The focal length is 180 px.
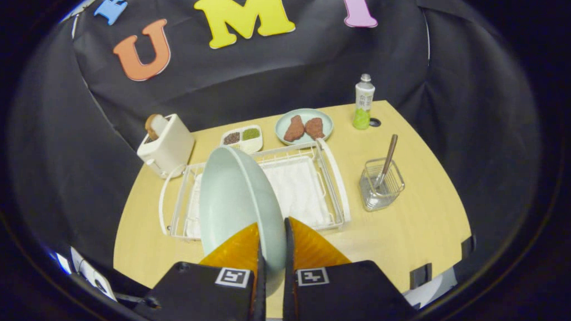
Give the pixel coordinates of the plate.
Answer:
(236,196)

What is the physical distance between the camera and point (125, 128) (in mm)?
667

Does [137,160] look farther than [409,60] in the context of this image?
Yes

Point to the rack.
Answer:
[330,179]

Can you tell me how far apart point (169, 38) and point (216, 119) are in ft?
1.69

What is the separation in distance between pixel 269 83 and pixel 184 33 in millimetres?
457

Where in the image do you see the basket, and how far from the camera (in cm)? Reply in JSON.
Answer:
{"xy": [383, 188], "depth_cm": 37.9}

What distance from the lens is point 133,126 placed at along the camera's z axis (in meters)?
0.69

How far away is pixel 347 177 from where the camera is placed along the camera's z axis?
0.47m

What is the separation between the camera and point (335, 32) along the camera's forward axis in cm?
51.8

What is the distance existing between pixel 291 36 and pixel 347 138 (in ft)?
1.64

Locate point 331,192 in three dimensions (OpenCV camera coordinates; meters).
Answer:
(0.115, 0.091, 0.428)

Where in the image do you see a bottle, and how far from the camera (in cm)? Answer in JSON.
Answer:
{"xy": [363, 101], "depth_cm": 49.6}

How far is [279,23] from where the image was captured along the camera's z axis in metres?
0.48

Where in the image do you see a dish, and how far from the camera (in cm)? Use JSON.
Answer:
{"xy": [302, 126], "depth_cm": 63.0}

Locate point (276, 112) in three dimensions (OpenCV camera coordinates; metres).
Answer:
(-0.042, -0.259, 0.817)

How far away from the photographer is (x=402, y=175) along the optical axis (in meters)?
0.44

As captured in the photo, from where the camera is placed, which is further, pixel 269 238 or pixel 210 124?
pixel 210 124

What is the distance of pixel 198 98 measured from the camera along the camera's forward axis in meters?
0.69

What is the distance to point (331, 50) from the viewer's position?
59.3 centimetres

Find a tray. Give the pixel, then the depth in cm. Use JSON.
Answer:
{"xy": [242, 138], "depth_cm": 65.5}

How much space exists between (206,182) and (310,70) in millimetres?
679

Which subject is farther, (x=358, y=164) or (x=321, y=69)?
(x=321, y=69)
